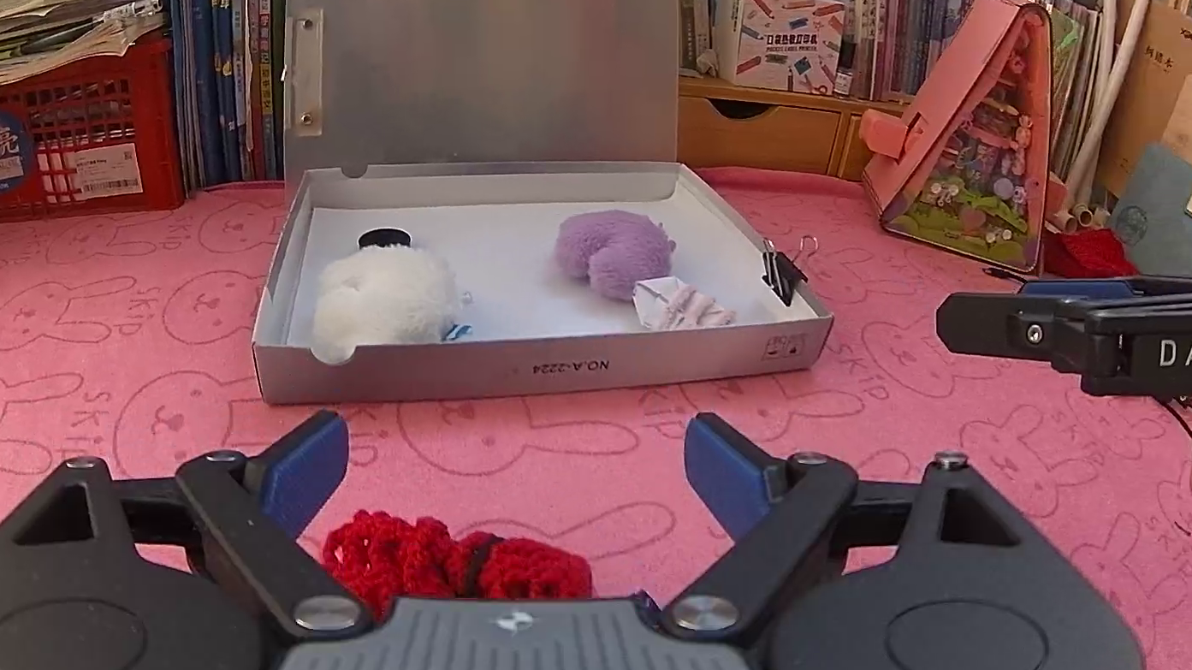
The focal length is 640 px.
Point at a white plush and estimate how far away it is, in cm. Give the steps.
Position in the image: (386, 304)
Edges: (315, 313), (455, 282)
Size in the image = √((455 - 315)² + (313 - 282)²) = 143 px
Real size ≈ 7.1 cm
Distance = focal length · real size / size in the image = 640 · 7.1 / 143 = 31.8 cm
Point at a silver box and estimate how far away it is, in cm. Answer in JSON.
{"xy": [543, 367], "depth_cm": 29.5}
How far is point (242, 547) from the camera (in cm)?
7.0
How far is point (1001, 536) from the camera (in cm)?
6.5
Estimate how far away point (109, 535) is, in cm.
6.8
